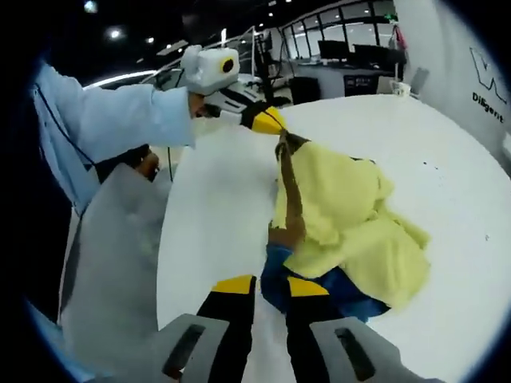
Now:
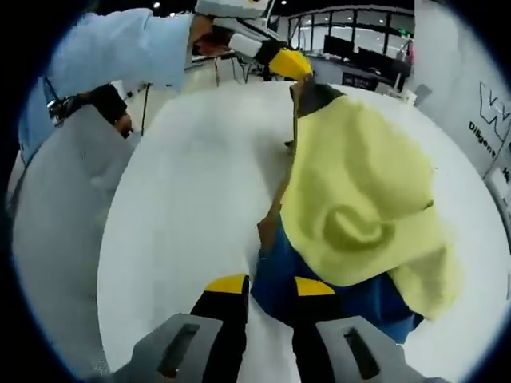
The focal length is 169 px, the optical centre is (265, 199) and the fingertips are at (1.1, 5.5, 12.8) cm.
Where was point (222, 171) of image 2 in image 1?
[235, 205]
